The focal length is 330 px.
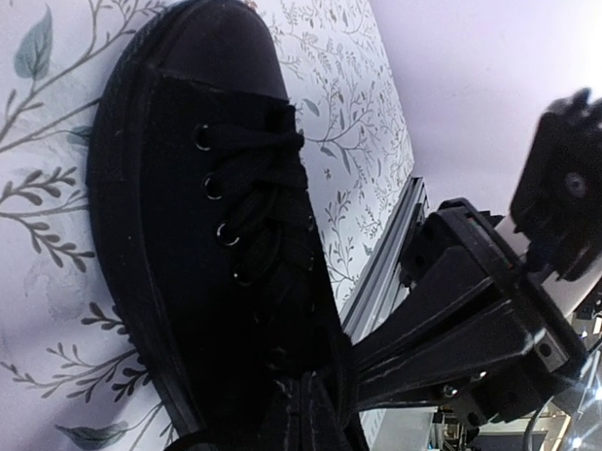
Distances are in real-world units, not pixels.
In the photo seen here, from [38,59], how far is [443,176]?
28.05 inches

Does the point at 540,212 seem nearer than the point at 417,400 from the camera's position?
Yes

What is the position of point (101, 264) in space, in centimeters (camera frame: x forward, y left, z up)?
(9.8, 6.7, -1.3)

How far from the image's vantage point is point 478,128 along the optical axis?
58.4cm

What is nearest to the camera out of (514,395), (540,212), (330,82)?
(540,212)

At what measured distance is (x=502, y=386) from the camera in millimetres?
115

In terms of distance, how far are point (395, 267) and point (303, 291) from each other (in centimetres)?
31.6

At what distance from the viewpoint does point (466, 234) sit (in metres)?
0.123

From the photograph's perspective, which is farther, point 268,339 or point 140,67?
point 268,339

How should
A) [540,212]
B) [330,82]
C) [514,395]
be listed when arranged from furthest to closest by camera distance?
[330,82] → [514,395] → [540,212]

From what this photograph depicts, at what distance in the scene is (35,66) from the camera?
78 mm

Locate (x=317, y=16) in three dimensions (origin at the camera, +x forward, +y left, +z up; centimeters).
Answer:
(28.9, -1.7, 21.1)

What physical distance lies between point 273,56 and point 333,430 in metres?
0.137

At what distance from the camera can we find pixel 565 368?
0.093 meters

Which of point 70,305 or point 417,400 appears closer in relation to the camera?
point 70,305

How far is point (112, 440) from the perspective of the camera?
0.292ft

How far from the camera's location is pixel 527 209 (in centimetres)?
8.6

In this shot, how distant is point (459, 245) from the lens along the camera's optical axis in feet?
0.395

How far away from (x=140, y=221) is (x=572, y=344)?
16.0cm

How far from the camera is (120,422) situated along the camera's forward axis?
9.4cm

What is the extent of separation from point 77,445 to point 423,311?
0.129 meters

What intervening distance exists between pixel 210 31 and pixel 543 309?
0.541 ft

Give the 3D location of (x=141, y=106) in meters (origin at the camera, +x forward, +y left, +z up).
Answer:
(0.087, 0.048, 0.036)
